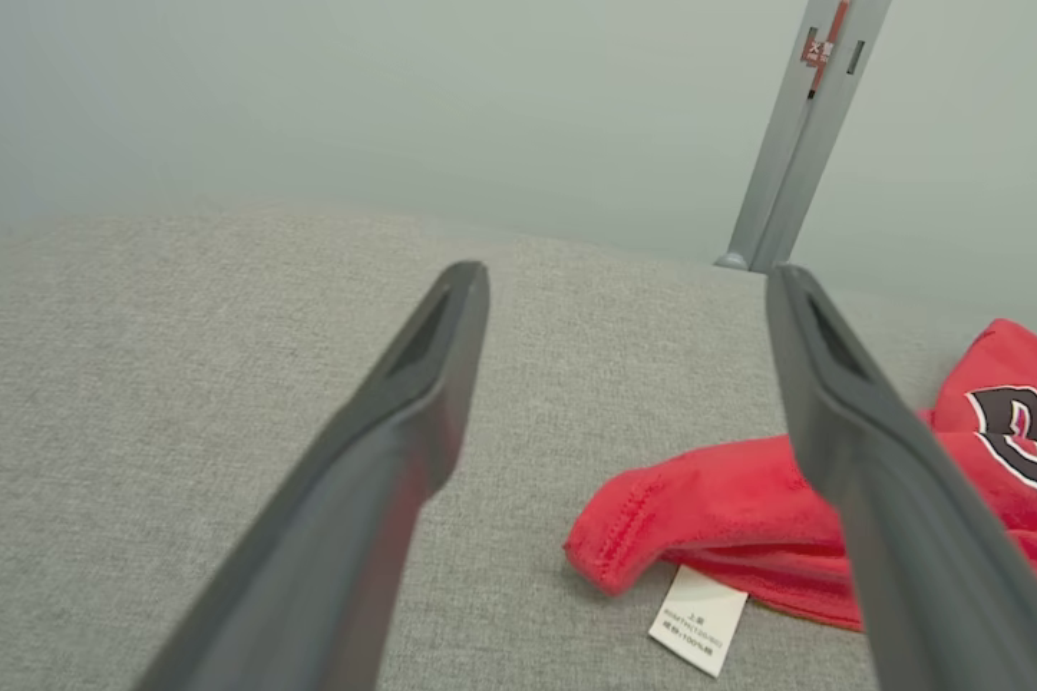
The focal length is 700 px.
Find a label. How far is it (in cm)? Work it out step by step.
Position in the image: (697, 618)
Opposite edges: (682, 657), (714, 581)
Size in the image = sqrt((714 - 682)^2 + (657 - 581)^2) = 82 px
True size: about 2.8 cm
Depth = focal length * true size / size in the image = 700 * 2.8 / 82 = 23.9 cm
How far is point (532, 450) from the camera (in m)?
0.287
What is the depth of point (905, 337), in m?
0.444
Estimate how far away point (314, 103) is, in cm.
72.1
